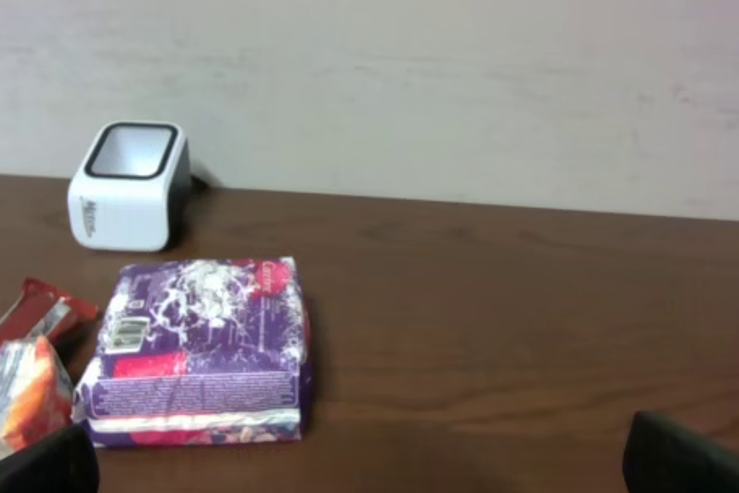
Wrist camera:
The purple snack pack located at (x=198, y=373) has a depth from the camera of 27.0 centimeters.
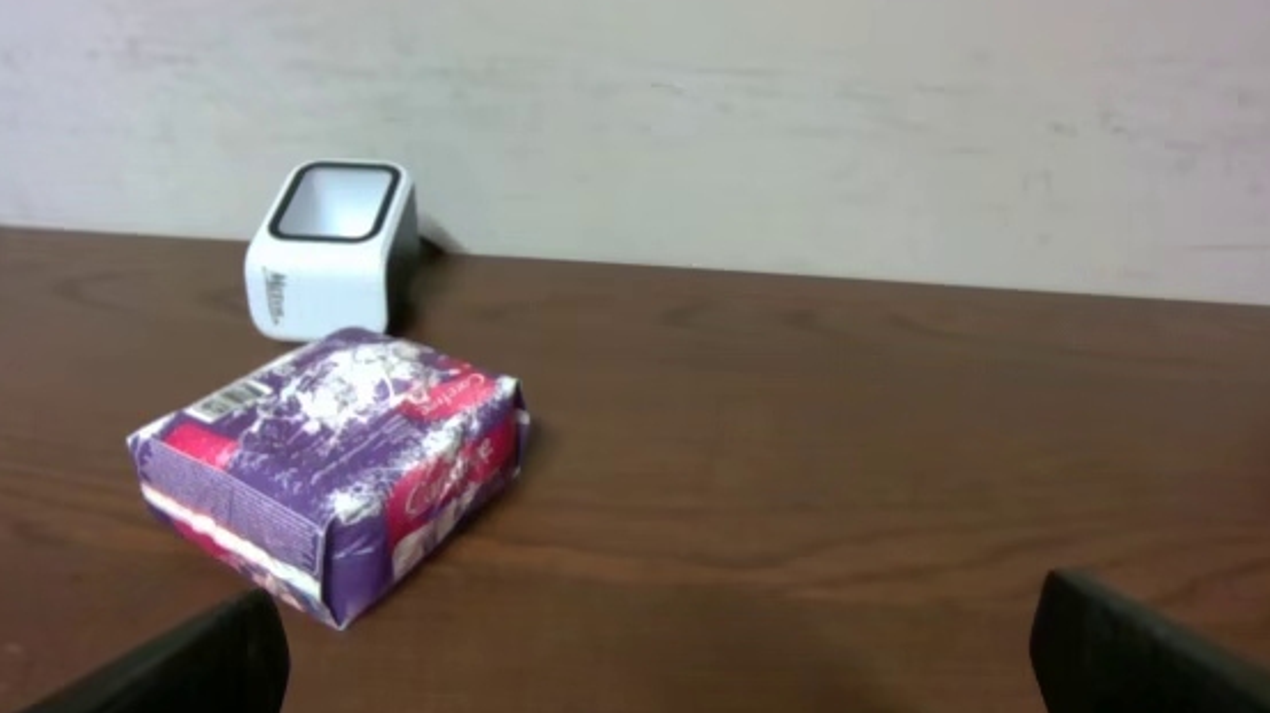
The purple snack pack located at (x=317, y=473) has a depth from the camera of 28.2 centimeters.
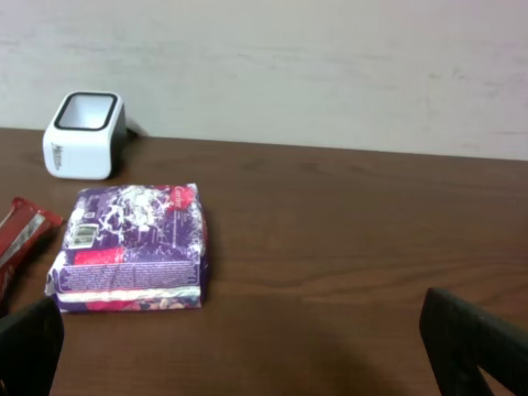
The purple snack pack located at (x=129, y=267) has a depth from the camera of 27.0 centimeters.
